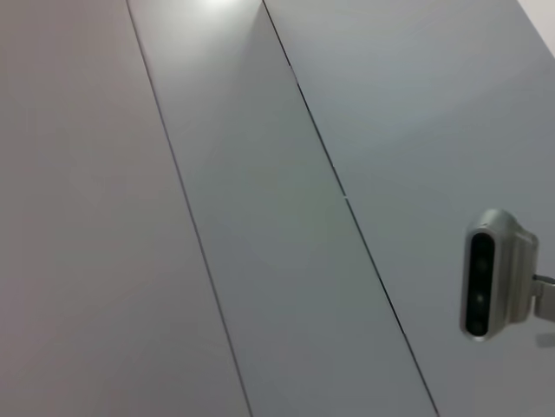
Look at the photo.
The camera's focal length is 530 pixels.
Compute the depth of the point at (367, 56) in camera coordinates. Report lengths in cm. 100.8cm
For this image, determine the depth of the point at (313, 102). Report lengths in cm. 106.9cm
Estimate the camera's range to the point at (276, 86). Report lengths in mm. 996mm
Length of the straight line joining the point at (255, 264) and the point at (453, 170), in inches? 15.9in
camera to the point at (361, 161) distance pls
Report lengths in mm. 998mm
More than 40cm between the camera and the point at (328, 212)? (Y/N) Y
